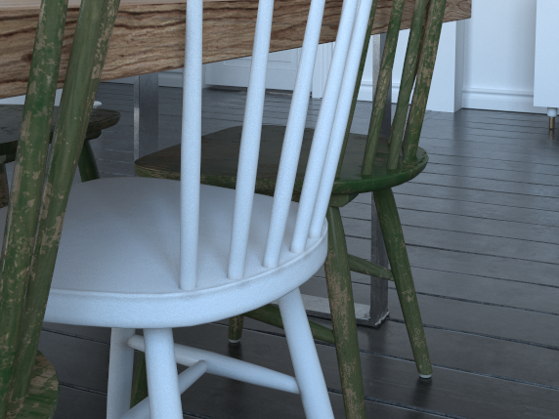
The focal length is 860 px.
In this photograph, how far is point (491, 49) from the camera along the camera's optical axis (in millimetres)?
4680

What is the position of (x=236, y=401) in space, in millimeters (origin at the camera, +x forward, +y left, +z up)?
(1599, 73, -328)

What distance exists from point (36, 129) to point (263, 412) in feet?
3.61

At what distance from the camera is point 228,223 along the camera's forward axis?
1.08 metres

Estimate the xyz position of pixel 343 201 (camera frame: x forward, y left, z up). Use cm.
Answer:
(132, -10, 1)

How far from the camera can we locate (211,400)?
5.26 feet

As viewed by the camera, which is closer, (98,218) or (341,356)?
(98,218)

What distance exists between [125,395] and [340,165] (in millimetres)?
476

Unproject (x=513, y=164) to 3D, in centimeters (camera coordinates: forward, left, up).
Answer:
(341, -93, 17)

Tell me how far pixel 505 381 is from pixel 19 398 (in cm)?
118

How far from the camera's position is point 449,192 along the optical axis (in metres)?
2.99

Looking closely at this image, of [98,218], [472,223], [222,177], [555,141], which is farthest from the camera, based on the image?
[555,141]

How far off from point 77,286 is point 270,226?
0.20 meters

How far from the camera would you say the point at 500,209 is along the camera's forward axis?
2.78m

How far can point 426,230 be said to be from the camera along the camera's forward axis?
2563 mm

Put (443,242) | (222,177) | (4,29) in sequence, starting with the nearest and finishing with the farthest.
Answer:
(4,29)
(222,177)
(443,242)

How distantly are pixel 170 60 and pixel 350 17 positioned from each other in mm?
205

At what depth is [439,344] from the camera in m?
1.82

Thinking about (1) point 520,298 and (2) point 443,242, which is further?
(2) point 443,242

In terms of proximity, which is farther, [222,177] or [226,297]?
[222,177]

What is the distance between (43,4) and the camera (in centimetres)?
52

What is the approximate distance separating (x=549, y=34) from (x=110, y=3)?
12.2ft

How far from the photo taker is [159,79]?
5660mm
